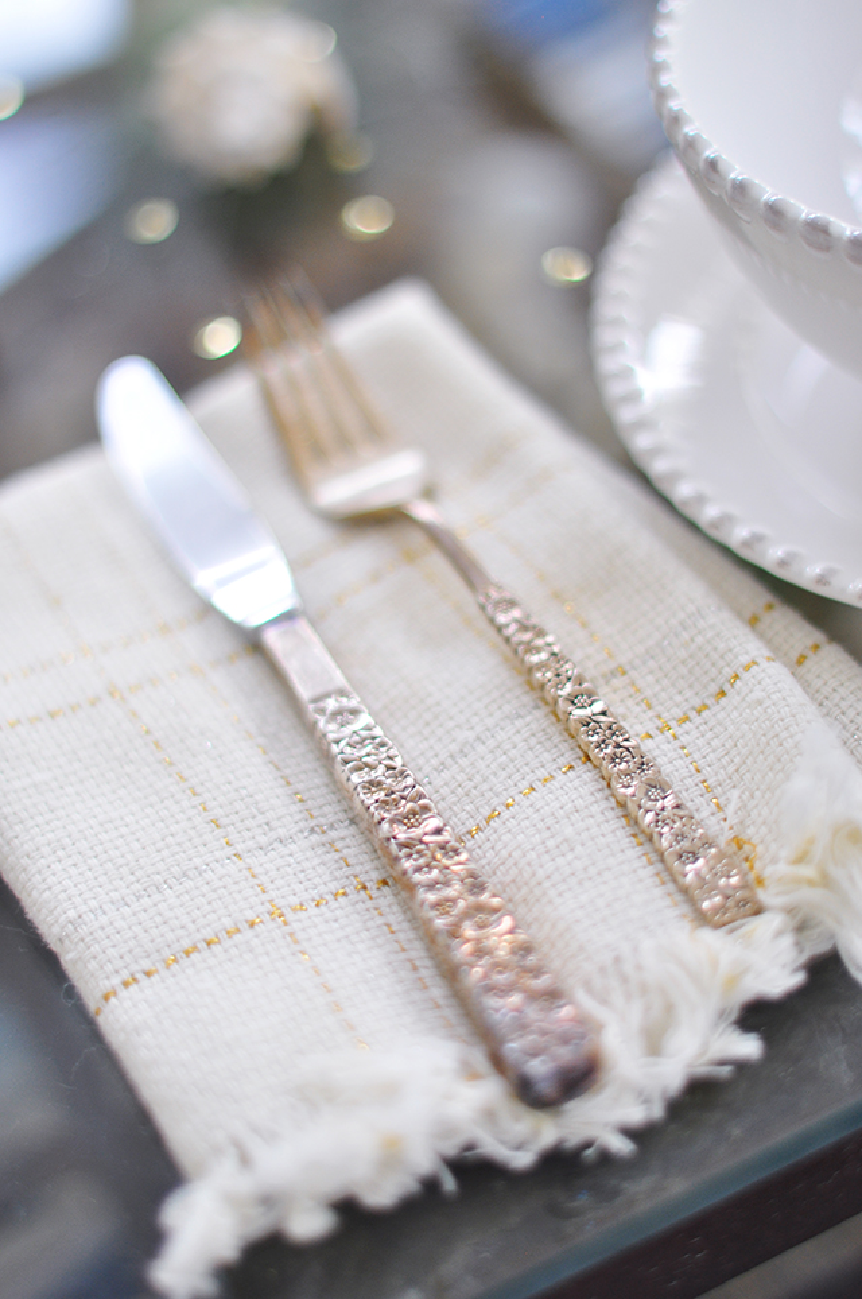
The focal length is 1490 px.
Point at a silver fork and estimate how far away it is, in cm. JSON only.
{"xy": [396, 479], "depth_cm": 31.1}
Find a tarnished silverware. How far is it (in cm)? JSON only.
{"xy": [346, 735], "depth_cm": 26.9}
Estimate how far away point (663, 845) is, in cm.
25.4
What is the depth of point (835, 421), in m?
0.291
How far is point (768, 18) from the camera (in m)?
0.297
